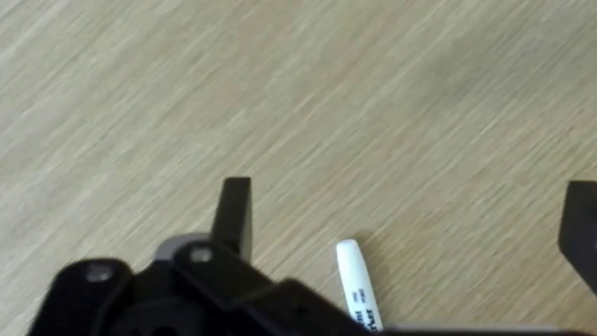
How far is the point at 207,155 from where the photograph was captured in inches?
9.04

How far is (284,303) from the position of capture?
0.310ft

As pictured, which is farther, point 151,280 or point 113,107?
point 113,107

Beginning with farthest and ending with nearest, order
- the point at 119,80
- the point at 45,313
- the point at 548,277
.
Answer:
the point at 548,277 → the point at 119,80 → the point at 45,313

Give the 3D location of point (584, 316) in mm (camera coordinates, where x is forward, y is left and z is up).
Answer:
(250, -123, -63)

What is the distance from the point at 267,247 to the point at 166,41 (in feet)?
0.301

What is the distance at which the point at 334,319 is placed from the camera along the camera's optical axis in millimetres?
91

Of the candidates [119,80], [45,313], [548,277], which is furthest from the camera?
[548,277]

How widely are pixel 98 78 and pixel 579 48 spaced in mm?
194

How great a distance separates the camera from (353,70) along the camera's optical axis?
0.228 meters

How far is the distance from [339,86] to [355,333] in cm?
15.2

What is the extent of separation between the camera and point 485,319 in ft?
0.814

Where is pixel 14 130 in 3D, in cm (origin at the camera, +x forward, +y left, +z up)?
(22.3, 11.0, 1.5)

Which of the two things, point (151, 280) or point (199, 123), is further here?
point (199, 123)

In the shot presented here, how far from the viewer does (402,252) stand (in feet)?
0.793

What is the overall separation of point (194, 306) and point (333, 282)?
13.7cm

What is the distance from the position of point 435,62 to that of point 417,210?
0.202 feet

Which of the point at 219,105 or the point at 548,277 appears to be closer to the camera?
the point at 219,105

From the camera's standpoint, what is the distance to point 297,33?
22.4 centimetres

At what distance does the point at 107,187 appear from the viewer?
0.752 ft

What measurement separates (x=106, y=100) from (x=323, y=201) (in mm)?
95

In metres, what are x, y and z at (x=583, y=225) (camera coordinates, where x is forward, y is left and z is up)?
(0.150, -0.074, -0.015)

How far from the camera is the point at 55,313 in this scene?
9.8 centimetres
